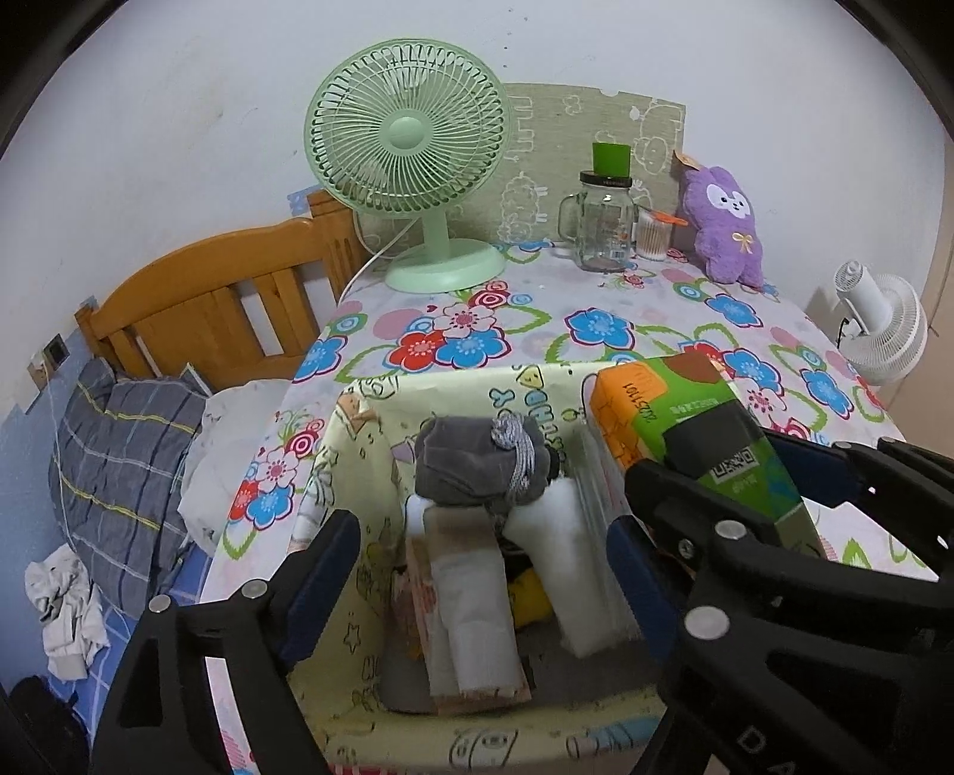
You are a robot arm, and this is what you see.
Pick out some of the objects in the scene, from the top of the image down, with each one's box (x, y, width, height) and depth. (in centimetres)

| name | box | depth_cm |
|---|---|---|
| green desk fan | [305, 39, 205, 254] | 26.5 |
| purple plush toy | [683, 167, 81, 121] | 41.9 |
| glass mason jar | [557, 172, 77, 100] | 41.7 |
| wooden headboard | [76, 192, 291, 197] | 58.0 |
| cotton swab container | [634, 207, 54, 54] | 48.8 |
| white cloth | [178, 379, 112, 177] | 43.3 |
| white cloth | [503, 478, 135, 180] | 15.8 |
| white cloth | [423, 506, 100, 191] | 14.1 |

